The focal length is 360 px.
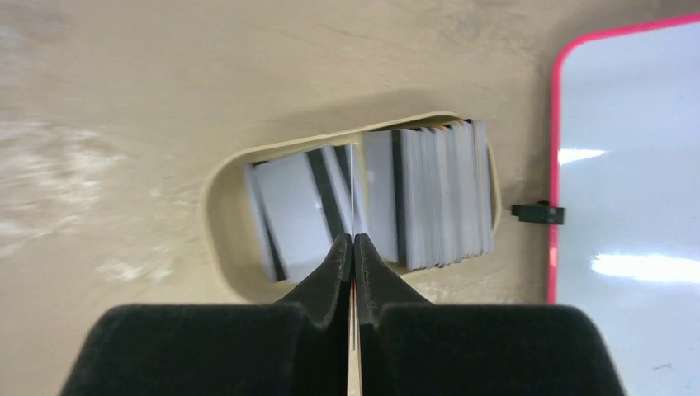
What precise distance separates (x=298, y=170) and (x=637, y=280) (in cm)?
25.2

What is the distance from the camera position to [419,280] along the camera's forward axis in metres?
0.284

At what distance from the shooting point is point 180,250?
0.247 metres

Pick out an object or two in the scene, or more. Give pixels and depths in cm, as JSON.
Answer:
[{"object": "tray", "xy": [216, 216], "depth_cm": 24.9}]

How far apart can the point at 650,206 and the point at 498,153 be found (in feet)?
0.354

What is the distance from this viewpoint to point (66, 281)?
9.23 inches

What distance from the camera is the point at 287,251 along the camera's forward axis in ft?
0.840

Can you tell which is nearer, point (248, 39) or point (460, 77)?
point (248, 39)

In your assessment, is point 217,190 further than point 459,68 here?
No

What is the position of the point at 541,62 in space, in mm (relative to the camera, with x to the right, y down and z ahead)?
(149, -115, 288)

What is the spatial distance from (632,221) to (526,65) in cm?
14.2

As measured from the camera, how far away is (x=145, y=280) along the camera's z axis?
0.244m

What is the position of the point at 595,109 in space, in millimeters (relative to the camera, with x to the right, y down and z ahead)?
(176, -70, 262)

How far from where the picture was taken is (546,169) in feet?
0.975

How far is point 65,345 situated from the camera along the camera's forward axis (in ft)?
0.780

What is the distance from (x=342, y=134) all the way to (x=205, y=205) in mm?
105

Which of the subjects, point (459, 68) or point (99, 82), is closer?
point (99, 82)

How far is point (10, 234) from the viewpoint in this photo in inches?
8.89
